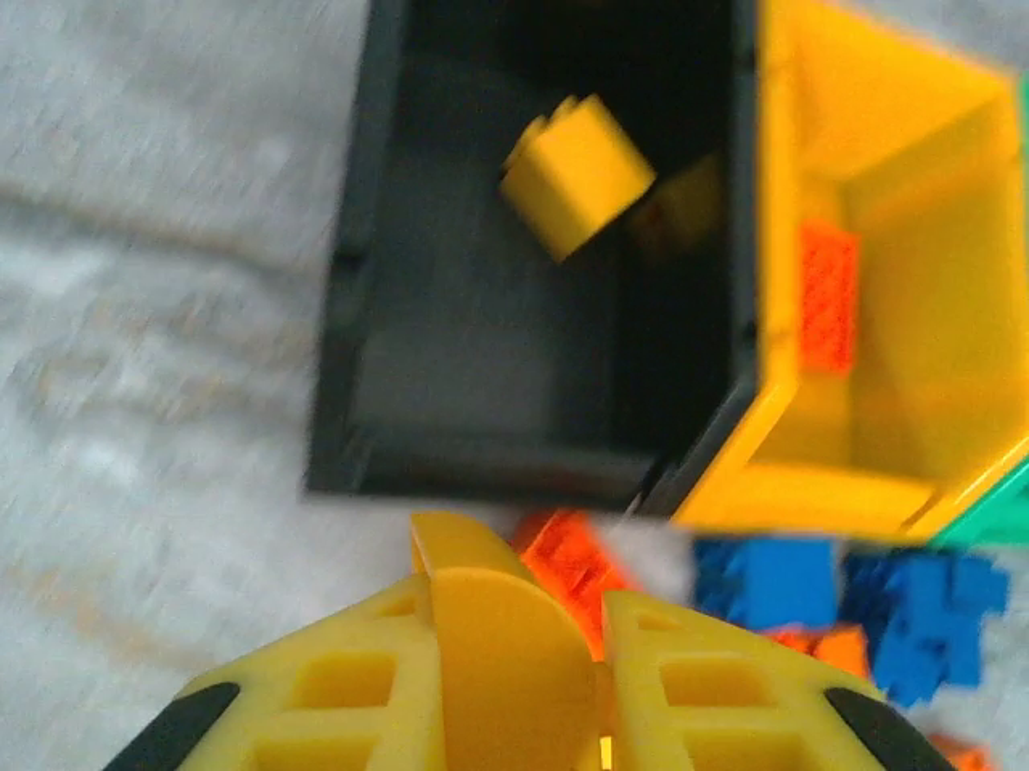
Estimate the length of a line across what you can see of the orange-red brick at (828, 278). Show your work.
Real span ≈ 6.6 cm
Edge pixels: (828, 225), (828, 371)
Span in pixels = 371 - 225 = 146 px
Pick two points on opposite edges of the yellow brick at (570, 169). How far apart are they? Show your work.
Real span ≈ 4.5 cm
Edge pixels: (533, 123), (611, 221)
Span in pixels = √((611 - 533)² + (221 - 123)²) = 125 px
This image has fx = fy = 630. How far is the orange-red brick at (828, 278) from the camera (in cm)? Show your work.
Depth = focal length × real span / span in pixels = 630 × 6.6 / 146 = 28.5 cm
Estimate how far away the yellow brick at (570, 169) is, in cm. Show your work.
Depth = focal length × real span / span in pixels = 630 × 4.5 / 125 = 22.7 cm
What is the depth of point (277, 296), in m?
0.214
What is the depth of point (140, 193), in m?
0.205
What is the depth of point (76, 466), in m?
0.188
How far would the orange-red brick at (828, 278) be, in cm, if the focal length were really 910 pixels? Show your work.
Depth = focal length × real span / span in pixels = 910 × 6.6 / 146 = 41.1 cm
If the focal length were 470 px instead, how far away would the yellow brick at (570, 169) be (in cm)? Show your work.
Depth = focal length × real span / span in pixels = 470 × 4.5 / 125 = 16.9 cm
